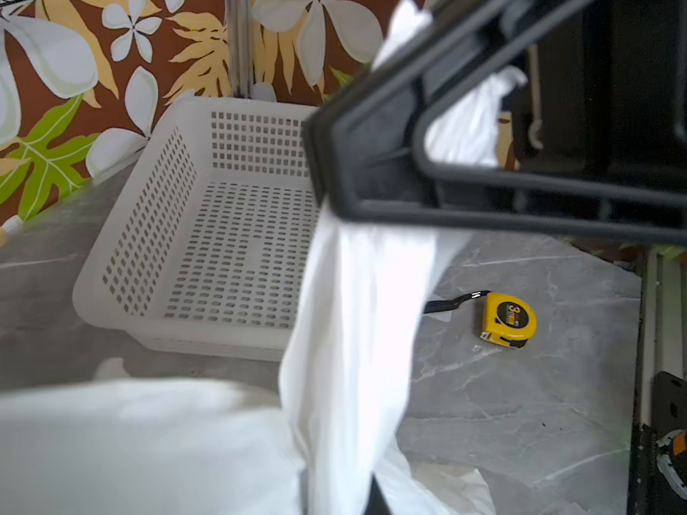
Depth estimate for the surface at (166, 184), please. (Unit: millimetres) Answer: 504 millimetres
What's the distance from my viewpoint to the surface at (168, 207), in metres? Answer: 0.506 metres
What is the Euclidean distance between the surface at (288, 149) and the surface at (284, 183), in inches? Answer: 1.9 inches
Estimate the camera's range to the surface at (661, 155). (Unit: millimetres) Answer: 79 millimetres
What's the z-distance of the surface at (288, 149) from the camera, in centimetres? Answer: 60.0 centimetres
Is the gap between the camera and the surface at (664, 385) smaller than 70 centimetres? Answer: yes
